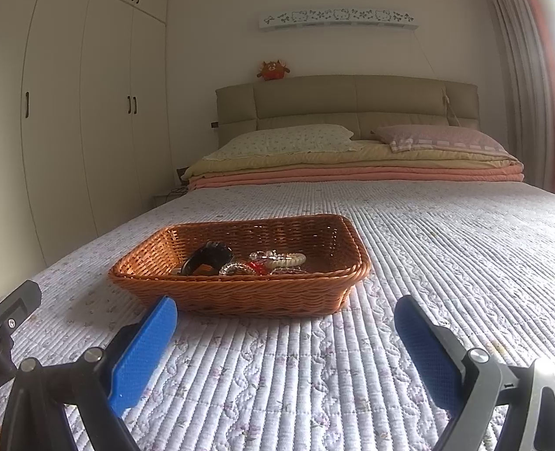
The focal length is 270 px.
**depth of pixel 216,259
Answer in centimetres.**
32.5 cm.

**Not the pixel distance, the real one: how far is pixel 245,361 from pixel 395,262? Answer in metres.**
0.258 m.

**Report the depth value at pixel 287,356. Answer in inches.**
8.6 in.

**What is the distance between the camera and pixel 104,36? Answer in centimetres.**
109.6 cm.

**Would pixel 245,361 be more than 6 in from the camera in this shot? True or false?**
True.

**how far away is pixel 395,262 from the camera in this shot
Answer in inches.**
14.4 in.

